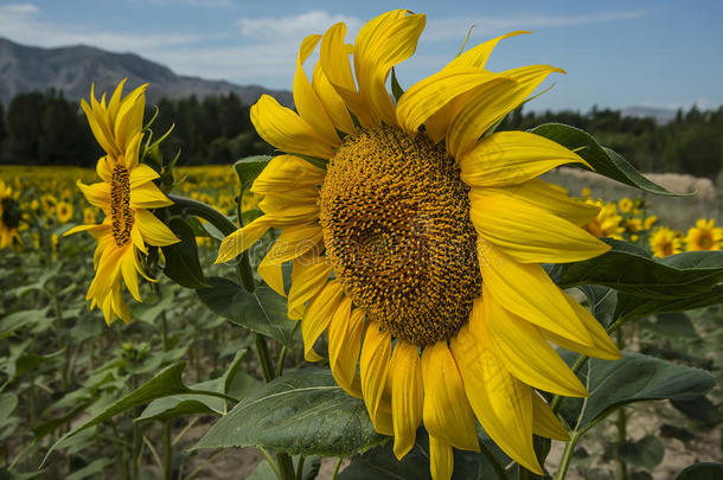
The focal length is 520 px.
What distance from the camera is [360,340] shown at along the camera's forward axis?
696 millimetres

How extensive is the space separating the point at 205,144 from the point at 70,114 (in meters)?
23.2

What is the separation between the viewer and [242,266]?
0.89 m

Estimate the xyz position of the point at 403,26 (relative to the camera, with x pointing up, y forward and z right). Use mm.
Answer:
(232, 569, 46)

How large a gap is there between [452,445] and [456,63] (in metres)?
0.41

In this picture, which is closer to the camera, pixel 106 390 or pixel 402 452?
pixel 402 452

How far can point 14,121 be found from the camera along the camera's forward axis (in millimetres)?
28188

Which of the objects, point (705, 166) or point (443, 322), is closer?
point (443, 322)

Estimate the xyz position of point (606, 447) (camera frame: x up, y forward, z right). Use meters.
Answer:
(-0.90, 2.27, 1.06)

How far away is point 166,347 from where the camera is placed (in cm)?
222

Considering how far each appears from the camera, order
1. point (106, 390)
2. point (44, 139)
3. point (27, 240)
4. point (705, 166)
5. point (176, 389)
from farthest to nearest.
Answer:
point (44, 139) > point (705, 166) > point (27, 240) > point (106, 390) > point (176, 389)

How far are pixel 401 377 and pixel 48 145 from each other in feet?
79.1

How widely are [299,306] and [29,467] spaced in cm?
234

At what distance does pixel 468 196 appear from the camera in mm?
562

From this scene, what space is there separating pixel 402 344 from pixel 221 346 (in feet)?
7.48

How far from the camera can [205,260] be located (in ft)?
11.6

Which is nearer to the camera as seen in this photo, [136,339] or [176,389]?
[176,389]

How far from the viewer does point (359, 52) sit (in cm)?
58

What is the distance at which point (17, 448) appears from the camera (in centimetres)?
273

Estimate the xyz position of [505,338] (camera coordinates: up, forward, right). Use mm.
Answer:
(-96, 513, 141)

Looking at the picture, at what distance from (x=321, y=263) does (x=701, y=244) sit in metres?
3.08

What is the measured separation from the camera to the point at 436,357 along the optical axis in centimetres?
60

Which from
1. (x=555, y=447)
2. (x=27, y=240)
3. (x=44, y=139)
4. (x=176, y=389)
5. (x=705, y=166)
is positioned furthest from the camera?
(x=44, y=139)
